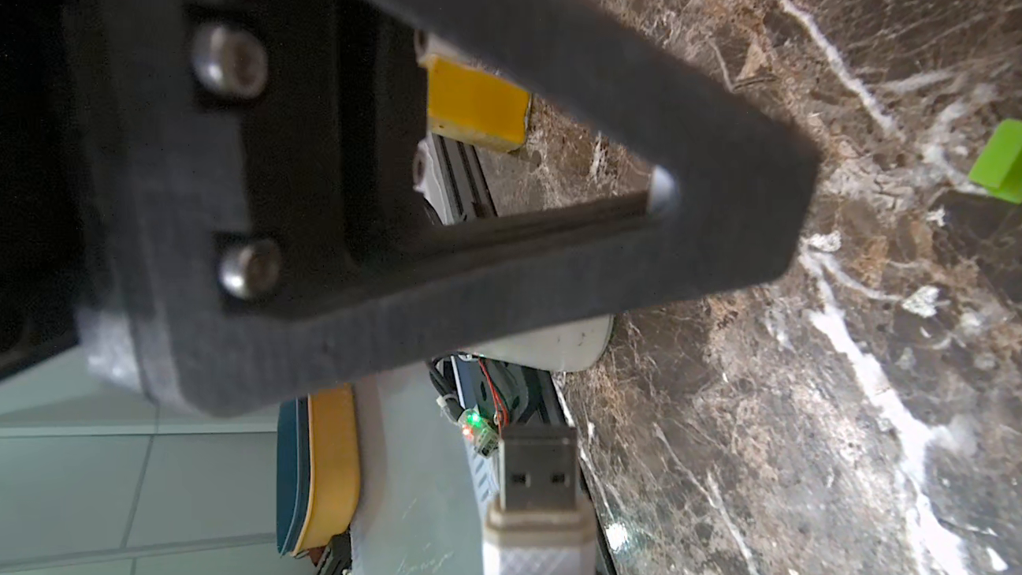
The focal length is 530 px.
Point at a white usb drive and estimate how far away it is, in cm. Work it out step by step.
Pixel: (536, 570)
Opposite edges: (483, 567), (596, 567)
Span in pixels = 596 - 483 = 113 px
Physical span ≈ 1.8 cm
Distance from the camera = focal length × physical span / span in pixels = 530 × 1.8 / 113 = 8.4 cm
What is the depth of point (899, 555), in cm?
16.9
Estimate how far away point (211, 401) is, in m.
0.07
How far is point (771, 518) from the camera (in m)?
0.21
